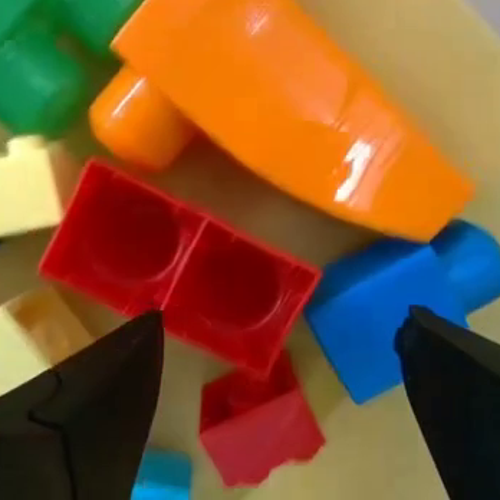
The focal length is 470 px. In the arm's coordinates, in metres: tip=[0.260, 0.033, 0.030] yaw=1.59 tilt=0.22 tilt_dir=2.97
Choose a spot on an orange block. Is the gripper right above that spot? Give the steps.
Orange block: at (223, 42)
Going straight down, the gripper lands at: (272, 307)
Error right in the image ~ -0.013 m
Error up in the image ~ 0.068 m
Image right, in the arm's axes = (cos(yaw), sin(yaw)) = (cos(1.59), sin(1.59)) = (-0.019, 1.000)
Image up, in the arm's axes = (-sin(yaw), cos(yaw)) = (-1.000, -0.019)
Move = error right * image right + error up * image up = -0.013 * (-0.019, 1.000) + 0.068 * (-1.000, -0.019) = (-0.068, -0.014) m
New position = tip + move = (0.260, 0.033) + (-0.068, -0.014) = (0.192, 0.019) m
Length of the move = sqrt((-0.068)**2 + (-0.014)**2) = 0.069 m
Lined up (within 0.02 m)? 0.069 >= 0.02, so no
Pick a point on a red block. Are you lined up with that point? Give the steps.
Red block: at (142, 253)
Going straight down, the gripper lands at: (272, 307)
Error right in the image ~ -0.037 m
Error up in the image ~ 0.014 m
Image right, in the arm's axes = (cos(yaw), sin(yaw)) = (cos(1.59), sin(1.59)) = (-0.019, 1.000)
Image up, in the arm's axes = (-sin(yaw), cos(yaw)) = (-1.000, -0.019)
Move = error right * image right + error up * image up = -0.037 * (-0.019, 1.000) + 0.014 * (-1.000, -0.019) = (-0.013, -0.037) m
New position = tip + move = (0.260, 0.033) + (-0.013, -0.037) = (0.247, -0.004) m
Length of the move = sqrt((-0.013)**2 + (-0.037)**2) = 0.039 m
Lined up (within 0.02 m)? 0.039 >= 0.02, so no
